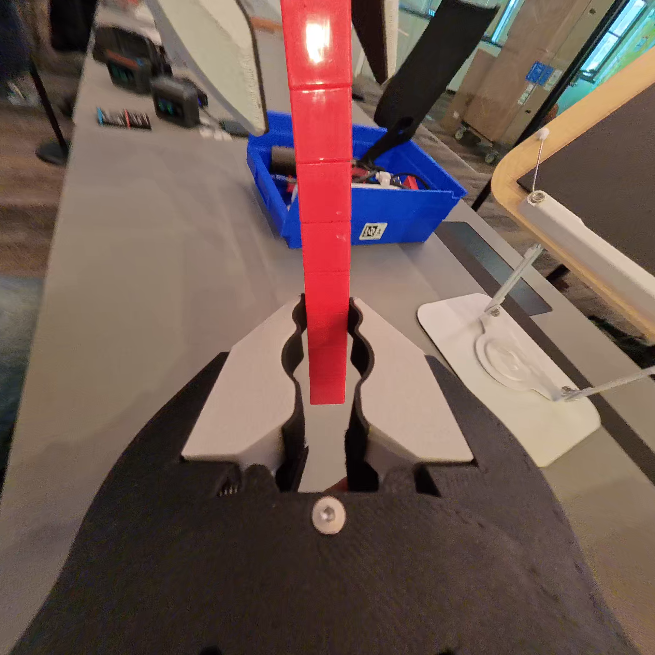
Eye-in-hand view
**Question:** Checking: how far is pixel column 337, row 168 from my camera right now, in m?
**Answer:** 0.097

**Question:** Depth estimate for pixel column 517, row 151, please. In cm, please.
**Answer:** 29.6

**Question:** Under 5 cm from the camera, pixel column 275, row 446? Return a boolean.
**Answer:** False

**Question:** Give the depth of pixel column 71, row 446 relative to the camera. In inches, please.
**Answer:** 8.2

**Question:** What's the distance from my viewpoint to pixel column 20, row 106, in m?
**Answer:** 1.675

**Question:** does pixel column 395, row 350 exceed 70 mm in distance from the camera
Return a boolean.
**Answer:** True

